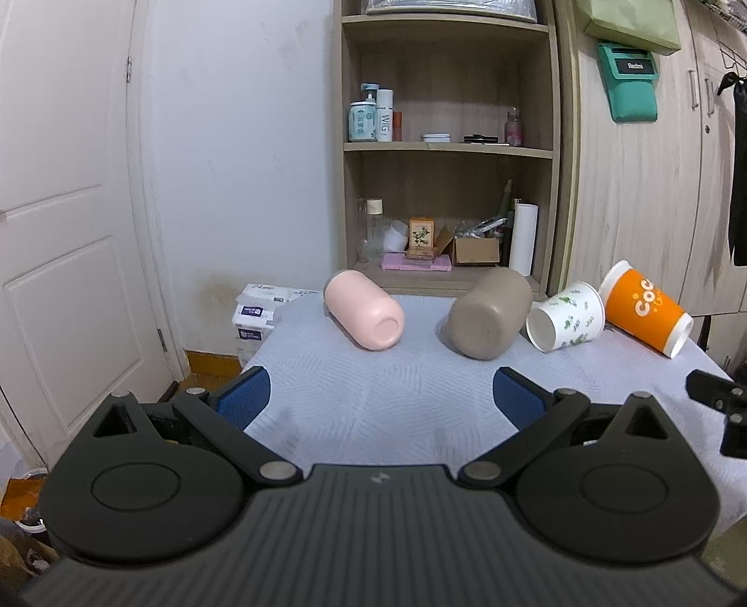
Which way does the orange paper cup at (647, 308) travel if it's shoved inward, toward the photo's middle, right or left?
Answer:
left
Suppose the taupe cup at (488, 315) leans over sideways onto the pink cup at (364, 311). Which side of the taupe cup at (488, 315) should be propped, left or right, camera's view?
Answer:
left
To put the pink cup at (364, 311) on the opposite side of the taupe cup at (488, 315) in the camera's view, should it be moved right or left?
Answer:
right
